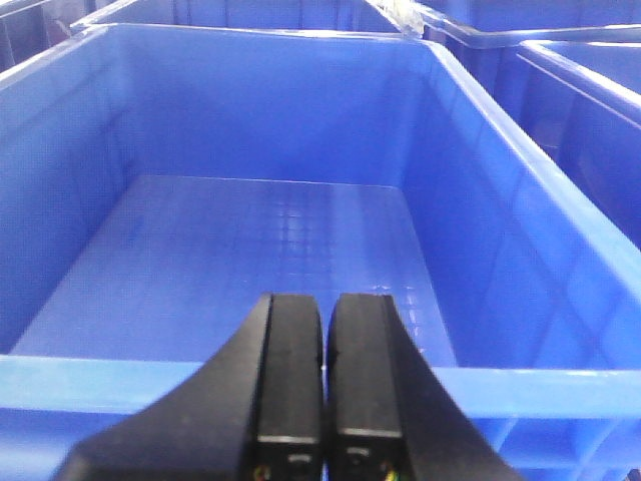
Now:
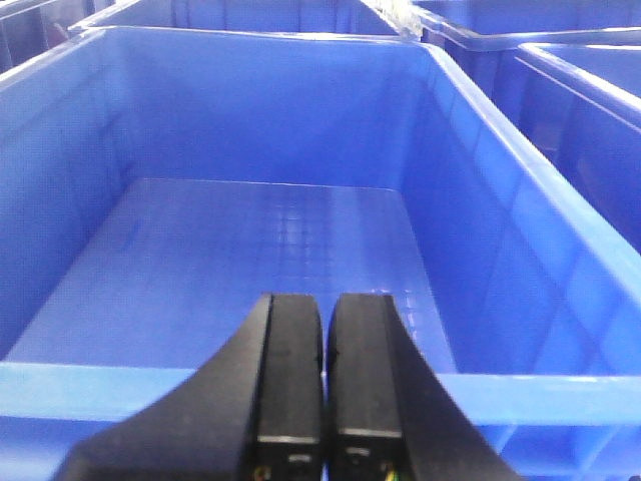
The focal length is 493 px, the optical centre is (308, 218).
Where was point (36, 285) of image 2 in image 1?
[39, 281]
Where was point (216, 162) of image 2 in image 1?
[218, 160]
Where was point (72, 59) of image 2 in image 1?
[74, 57]
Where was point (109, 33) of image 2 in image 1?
[111, 30]
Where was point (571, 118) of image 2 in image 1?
[572, 115]
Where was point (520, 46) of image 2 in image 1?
[521, 43]
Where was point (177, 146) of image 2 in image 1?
[179, 144]
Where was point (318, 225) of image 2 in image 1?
[320, 223]
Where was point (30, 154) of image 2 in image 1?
[33, 152]
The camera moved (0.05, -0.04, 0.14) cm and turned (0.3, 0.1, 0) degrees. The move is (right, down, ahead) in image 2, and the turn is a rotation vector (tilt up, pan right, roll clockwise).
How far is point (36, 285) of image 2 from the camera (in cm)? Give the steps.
Match in image 1: (39, 281)
Lens distortion: small
With the camera's turn undone = (39, 281) rotated by (-0.3, -0.1, 0) degrees = (38, 284)
Disparity in x = 38 - 36 = 2 px, too small to triangulate
Depth ≈ 35.9 cm
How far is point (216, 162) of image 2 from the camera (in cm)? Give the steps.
Match in image 1: (218, 160)
Lens distortion: small
With the camera's turn undone = (218, 160) rotated by (-0.3, -0.1, 0) degrees = (217, 163)
Disparity in x = 217 - 216 = 1 px, too small to triangulate
Depth ≈ 52.1 cm
